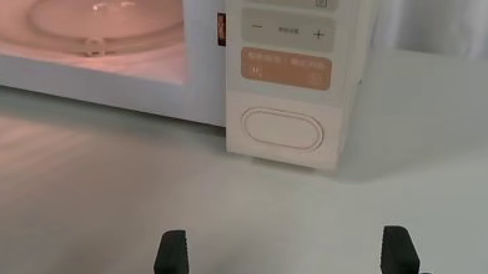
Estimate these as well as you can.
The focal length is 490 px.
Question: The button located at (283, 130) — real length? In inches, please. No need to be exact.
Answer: Roughly 2 in.

